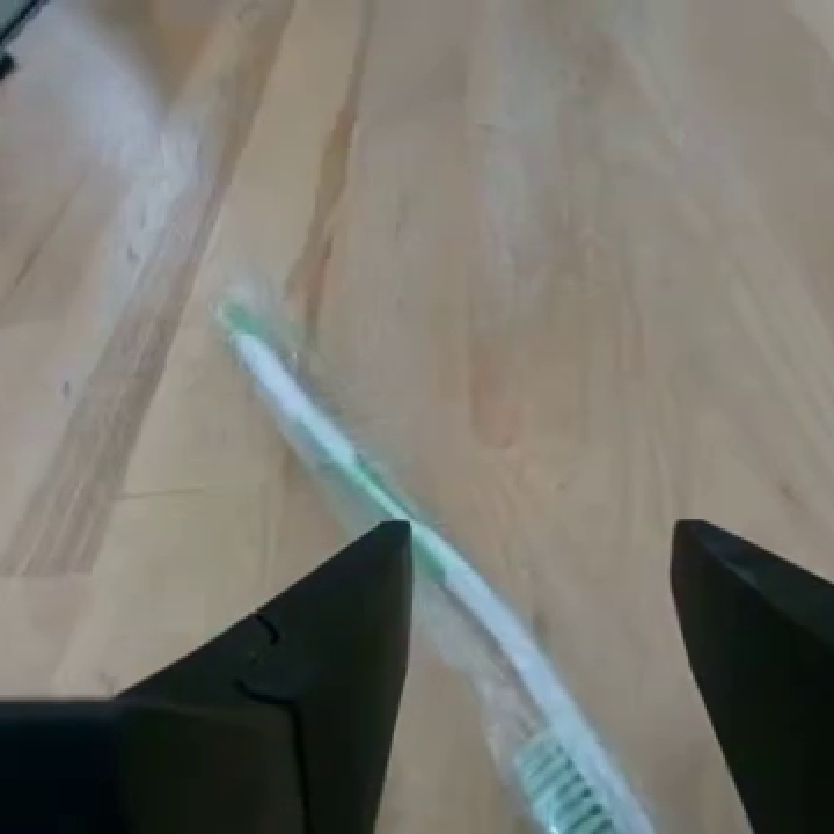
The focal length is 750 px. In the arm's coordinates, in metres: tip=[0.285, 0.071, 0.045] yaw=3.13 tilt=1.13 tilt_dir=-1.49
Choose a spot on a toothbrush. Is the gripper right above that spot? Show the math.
Toothbrush: pixel (571, 784)
Going straight down, the gripper lands at: (574, 691)
Error right in the image ≈ -0.003 m
Error up in the image ≈ -0.017 m
Image right, in the arm's axes = (cos(yaw), sin(yaw)) = (cos(3.13), sin(3.13)) = (-1.000, 0.012)
Image up, in the arm's axes = (-sin(yaw), cos(yaw)) = (-0.012, -1.000)
Move = error right * image right + error up * image up = -0.003 * (-1.000, 0.012) + (-0.017) * (-0.012, -1.000) = (0.003, 0.017) m
New position = tip + move = (0.285, 0.071) + (0.003, 0.017) = (0.288, 0.088) m
Distance to move = sqrt(0.003^2 + 0.017^2) = 0.017 m
Lined up (within 0.02 m)? 0.017 < 0.02, so yes
